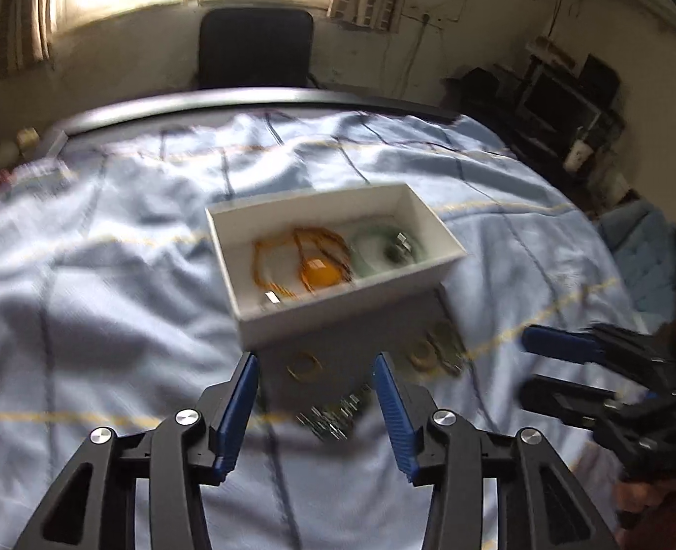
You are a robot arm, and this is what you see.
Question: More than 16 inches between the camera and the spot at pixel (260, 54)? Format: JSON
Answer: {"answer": true}

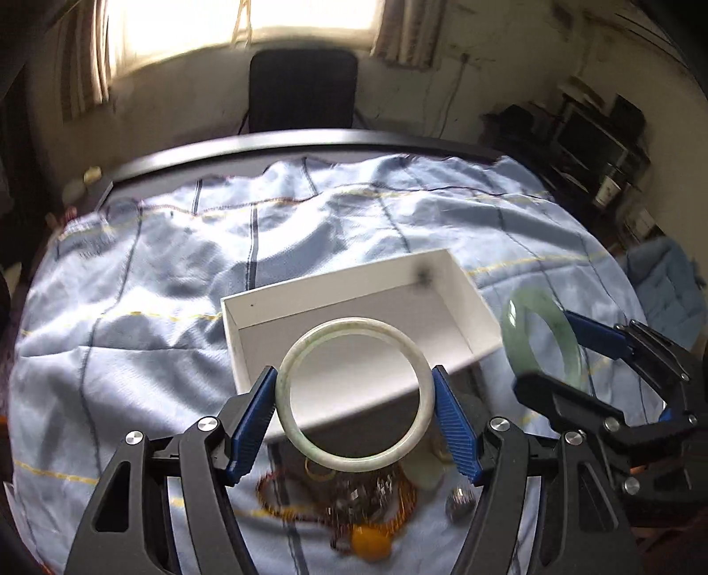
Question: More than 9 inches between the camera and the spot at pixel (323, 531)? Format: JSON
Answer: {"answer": false}

